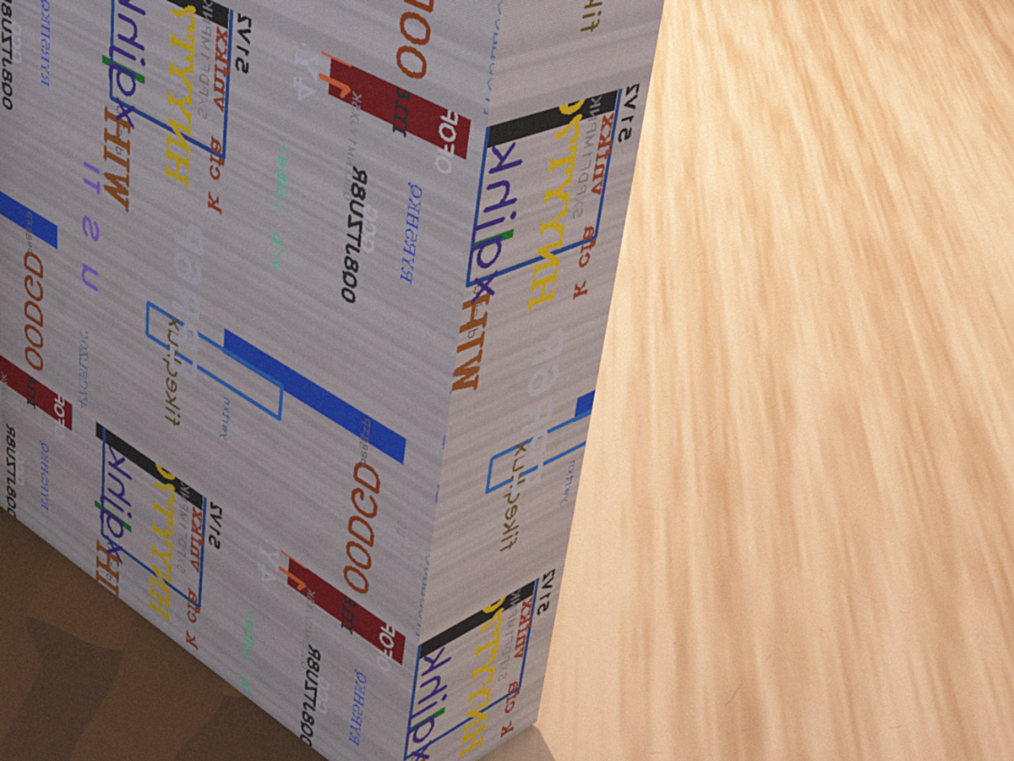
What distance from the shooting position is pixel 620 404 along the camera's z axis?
0.664 m

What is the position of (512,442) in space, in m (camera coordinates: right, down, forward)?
(0.001, 0.015, 0.427)

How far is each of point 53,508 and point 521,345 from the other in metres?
0.191

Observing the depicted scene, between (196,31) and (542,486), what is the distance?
0.459ft

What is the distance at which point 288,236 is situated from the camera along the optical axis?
1.381 ft

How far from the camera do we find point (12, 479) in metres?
0.545

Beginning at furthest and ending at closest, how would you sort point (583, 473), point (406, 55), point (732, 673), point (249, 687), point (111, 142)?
point (583, 473)
point (732, 673)
point (249, 687)
point (111, 142)
point (406, 55)

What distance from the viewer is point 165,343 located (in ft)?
1.537

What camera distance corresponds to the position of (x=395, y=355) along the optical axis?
0.408 metres

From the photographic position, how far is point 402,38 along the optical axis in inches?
14.80

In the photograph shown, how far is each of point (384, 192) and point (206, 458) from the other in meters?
0.113

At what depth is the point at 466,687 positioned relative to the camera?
0.461 meters

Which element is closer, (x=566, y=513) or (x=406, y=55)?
(x=406, y=55)

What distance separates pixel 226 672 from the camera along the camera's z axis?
495 millimetres

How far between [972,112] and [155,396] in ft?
2.162

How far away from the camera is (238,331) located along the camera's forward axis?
44.5 centimetres

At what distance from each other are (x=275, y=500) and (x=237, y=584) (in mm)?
36

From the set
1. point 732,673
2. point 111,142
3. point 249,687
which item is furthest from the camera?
point 732,673

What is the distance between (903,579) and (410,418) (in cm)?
24.1

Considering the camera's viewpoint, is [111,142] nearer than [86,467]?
Yes

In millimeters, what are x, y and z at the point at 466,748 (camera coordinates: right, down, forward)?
(-11, 99, 475)

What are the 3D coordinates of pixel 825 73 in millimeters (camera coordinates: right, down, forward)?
(186, -180, 1036)
